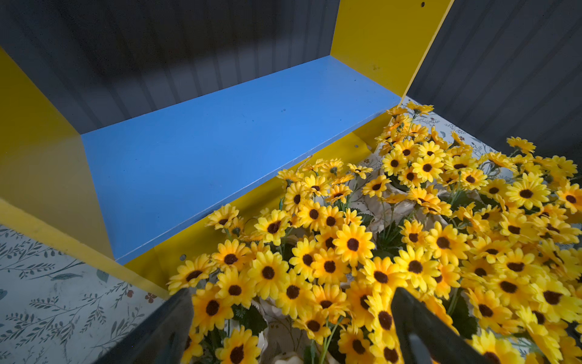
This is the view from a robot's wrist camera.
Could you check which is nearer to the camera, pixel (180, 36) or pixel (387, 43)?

pixel (387, 43)

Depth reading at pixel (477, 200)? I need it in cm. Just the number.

32.1

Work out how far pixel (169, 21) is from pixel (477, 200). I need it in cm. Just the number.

64.4

